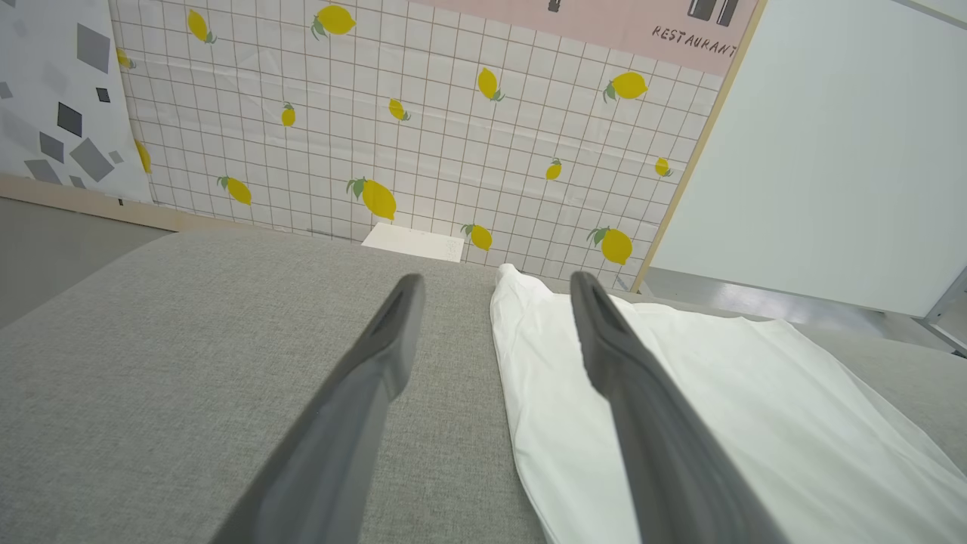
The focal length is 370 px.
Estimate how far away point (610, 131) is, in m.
0.760
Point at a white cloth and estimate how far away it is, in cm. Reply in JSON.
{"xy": [854, 478], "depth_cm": 23.2}
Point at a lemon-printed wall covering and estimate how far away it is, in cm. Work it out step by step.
Position in the image: (485, 131)
Endpoints: (122, 78), (680, 172)
Span in the image = √((680 - 122)² + (172 - 78)²) = 566 px
Actual span ≈ 119.6 cm
Distance = focal length · actual span / span in the image = 370 · 119.6 / 566 = 78.2 cm
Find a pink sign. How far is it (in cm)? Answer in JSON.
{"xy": [686, 32], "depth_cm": 66.9}
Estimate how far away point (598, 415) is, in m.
0.244
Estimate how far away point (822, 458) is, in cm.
24.2
